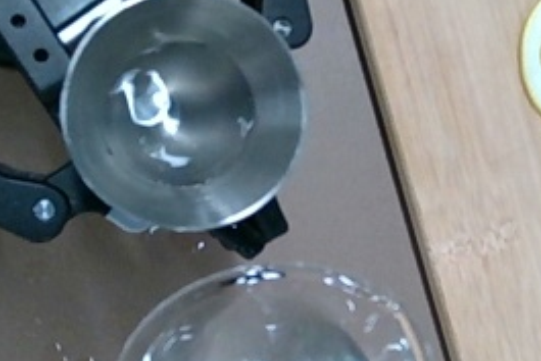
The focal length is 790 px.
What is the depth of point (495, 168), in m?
0.294
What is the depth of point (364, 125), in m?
0.303
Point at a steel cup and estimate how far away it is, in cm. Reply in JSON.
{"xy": [182, 111], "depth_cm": 16.3}
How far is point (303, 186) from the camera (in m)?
0.301
